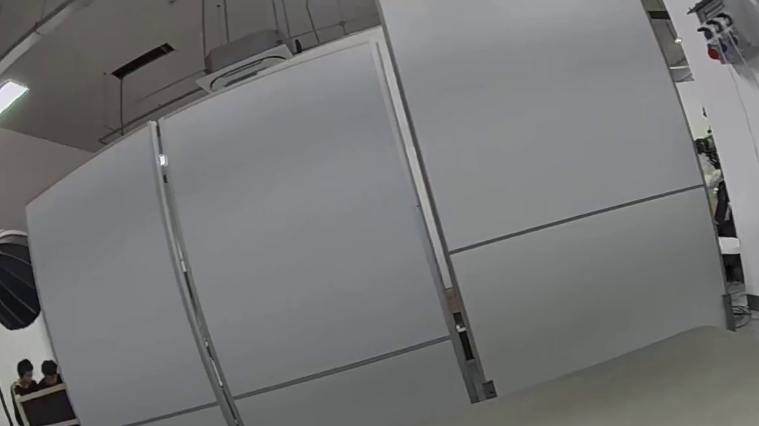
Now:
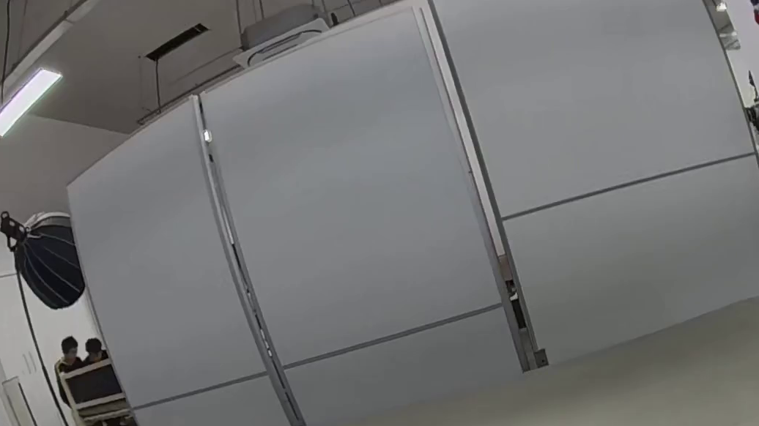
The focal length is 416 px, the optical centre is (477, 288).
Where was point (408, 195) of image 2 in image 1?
[359, 227]
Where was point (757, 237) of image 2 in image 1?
[705, 267]
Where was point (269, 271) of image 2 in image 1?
[221, 300]
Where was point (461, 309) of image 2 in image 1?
[410, 341]
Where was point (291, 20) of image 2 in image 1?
[255, 45]
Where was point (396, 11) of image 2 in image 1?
[356, 43]
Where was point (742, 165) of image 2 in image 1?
[690, 197]
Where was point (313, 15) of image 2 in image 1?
[277, 41]
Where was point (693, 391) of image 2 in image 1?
[635, 422]
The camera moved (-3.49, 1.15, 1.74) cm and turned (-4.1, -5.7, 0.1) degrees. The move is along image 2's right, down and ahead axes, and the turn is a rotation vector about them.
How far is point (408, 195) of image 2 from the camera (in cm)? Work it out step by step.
Match in image 1: (359, 227)
Lens distortion: small
Without the rotation = (359, 227) rotated by (4.1, 5.7, -0.1) degrees = (401, 198)
Shift in x = 401 - 408 = -7 px, too small to triangulate
Estimated depth ≈ 146.7 cm
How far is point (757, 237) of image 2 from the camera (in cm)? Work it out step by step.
Match in image 1: (705, 267)
Lens distortion: too large to triangulate
Estimated depth ≈ 152.1 cm
